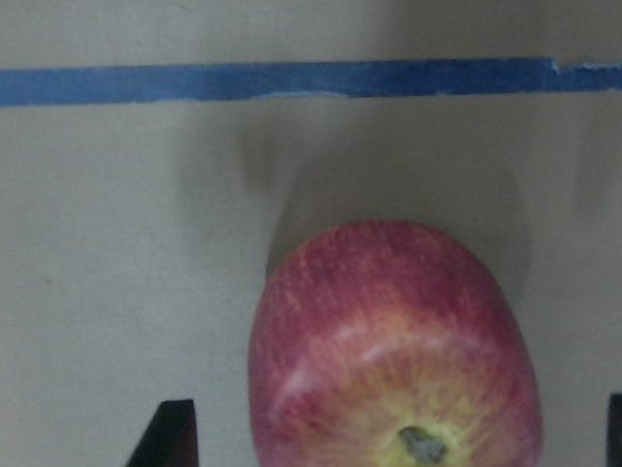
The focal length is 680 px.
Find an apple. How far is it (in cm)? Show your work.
Location: (394, 396)
Opposite edges: (249, 368), (532, 368)
Span in pixels = 532 − 249 = 283 px
Physical span ≈ 7.3 cm
Depth = focal length × physical span ÷ span in pixels = 680 × 7.3 ÷ 283 = 17.5 cm
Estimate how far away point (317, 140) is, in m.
0.196
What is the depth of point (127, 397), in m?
0.225
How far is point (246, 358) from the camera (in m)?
0.222
